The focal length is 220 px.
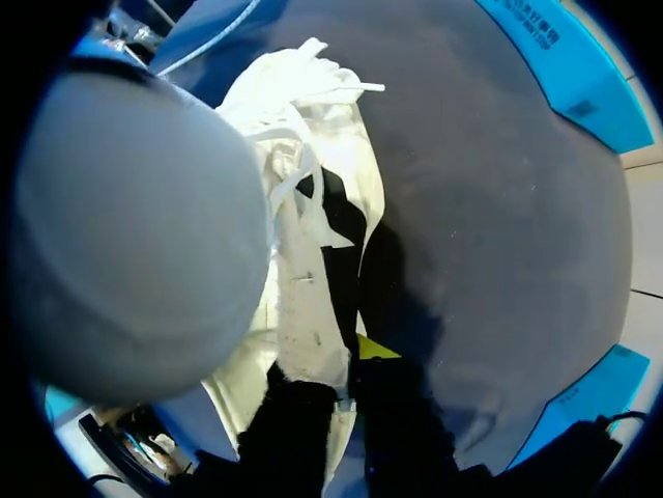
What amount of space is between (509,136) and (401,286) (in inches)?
7.14

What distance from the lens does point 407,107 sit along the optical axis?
148mm

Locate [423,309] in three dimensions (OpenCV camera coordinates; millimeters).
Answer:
(60, 42, 158)

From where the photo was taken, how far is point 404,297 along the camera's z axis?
0.519ft

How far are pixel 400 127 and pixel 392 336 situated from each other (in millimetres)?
167

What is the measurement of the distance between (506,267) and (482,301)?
3.7cm

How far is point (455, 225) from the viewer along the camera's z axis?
0.153m

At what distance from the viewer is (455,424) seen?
0.164m

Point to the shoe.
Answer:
[312, 208]

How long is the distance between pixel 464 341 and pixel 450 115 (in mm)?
197

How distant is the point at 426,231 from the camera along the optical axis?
0.506 feet

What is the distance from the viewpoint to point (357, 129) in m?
0.146

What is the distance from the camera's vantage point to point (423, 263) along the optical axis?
0.511 ft

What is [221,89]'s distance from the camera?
15.4 centimetres

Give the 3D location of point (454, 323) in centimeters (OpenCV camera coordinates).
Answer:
(8.9, 5.5, 15.7)
